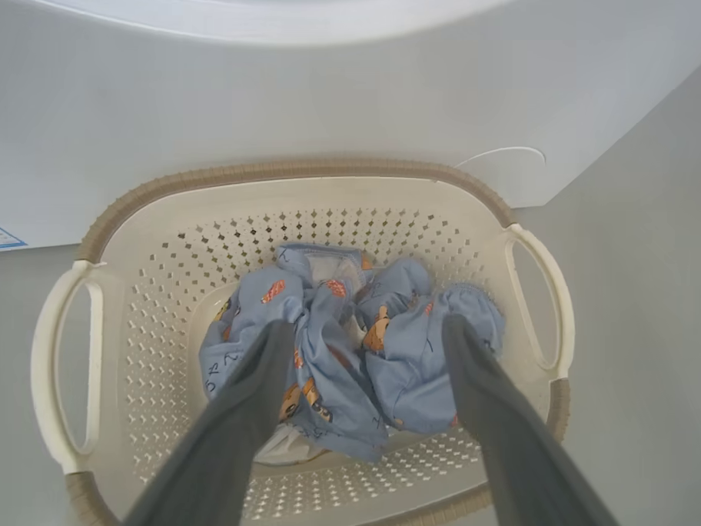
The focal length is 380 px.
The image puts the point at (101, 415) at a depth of 217mm.
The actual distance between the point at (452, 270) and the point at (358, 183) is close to 113mm.
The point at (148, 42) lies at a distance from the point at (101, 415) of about 194mm.
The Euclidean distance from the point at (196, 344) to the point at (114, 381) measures 98mm.
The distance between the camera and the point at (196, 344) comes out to 332mm.
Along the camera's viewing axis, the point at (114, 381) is 234mm out.
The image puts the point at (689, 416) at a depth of 364mm.
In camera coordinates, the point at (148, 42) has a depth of 175mm.
